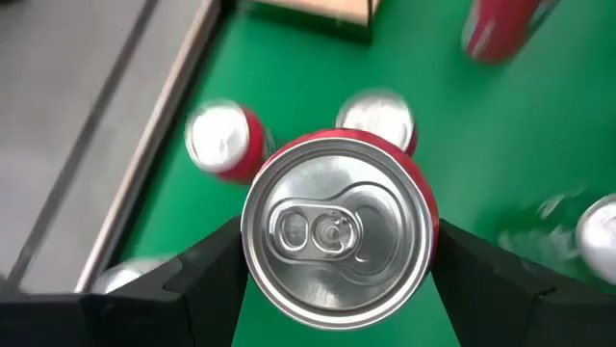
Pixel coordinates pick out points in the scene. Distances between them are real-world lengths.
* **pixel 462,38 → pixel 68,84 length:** 183.5 centimeters.
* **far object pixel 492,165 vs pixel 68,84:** Pixel 68,84.
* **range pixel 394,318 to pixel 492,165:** 18.6 centimeters.
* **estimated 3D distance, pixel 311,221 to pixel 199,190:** 31.9 centimeters.
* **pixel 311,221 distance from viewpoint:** 8.8 centimeters.
